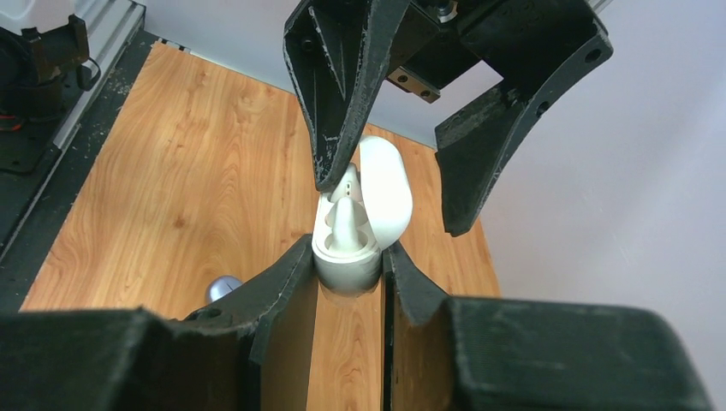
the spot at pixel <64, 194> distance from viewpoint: 43 cm.
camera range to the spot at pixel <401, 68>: 20 cm.
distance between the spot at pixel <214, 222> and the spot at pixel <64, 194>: 17 cm.
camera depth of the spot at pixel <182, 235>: 47 cm.
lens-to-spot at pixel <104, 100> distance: 53 cm.
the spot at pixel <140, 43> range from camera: 62 cm.
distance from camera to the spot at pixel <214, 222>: 50 cm.
